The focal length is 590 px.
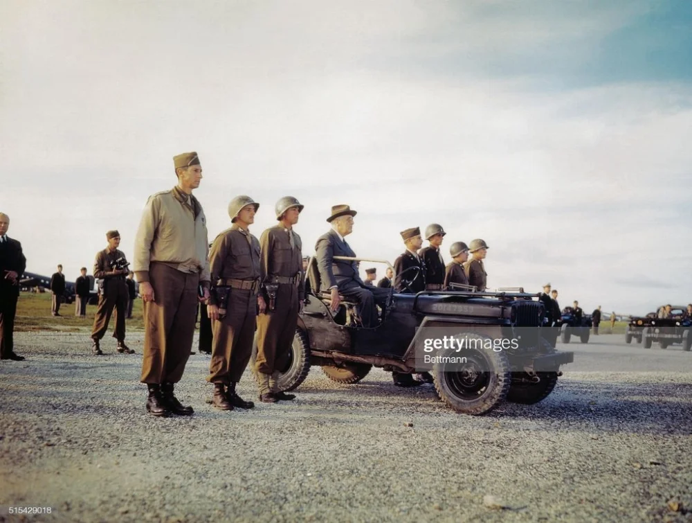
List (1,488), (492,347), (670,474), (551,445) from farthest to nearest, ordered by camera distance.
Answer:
(492,347) → (551,445) → (670,474) → (1,488)

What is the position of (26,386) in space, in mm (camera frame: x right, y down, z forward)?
(-3477, 1364, 6410)

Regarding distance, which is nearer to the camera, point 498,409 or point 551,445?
point 551,445

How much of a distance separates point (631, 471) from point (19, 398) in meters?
5.36

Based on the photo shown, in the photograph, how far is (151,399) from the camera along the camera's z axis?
5.21m

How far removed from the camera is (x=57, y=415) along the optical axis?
4973 millimetres

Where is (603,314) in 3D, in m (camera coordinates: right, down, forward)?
(23.23, 4.80, 53.06)

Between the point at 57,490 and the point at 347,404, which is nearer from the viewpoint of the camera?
the point at 57,490

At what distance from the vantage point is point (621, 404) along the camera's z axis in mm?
6766

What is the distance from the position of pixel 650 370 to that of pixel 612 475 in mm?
8281

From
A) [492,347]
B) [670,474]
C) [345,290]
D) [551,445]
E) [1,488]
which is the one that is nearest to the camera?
[1,488]

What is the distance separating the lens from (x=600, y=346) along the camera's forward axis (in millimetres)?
18609

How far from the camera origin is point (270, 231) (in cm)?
644

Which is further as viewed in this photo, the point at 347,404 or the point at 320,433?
the point at 347,404

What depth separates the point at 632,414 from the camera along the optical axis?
614 cm

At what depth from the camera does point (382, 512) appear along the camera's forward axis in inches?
117

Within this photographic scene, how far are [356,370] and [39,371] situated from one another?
13.4 ft

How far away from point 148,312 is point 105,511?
2507 mm

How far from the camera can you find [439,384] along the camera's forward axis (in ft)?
19.8

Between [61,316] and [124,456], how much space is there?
793 inches

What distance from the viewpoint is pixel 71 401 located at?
18.6ft

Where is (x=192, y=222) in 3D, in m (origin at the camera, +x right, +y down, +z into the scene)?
(-1.43, -0.36, 5.48)

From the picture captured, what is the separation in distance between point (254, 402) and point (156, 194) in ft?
7.75
